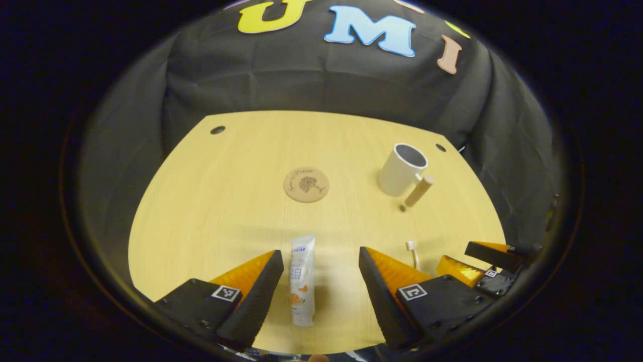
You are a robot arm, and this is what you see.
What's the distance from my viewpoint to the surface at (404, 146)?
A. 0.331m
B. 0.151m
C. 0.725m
A
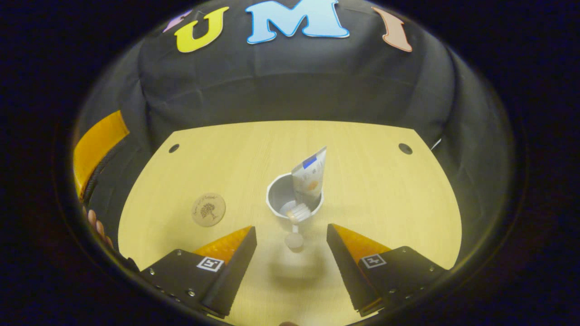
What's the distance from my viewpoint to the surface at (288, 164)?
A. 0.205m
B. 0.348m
B
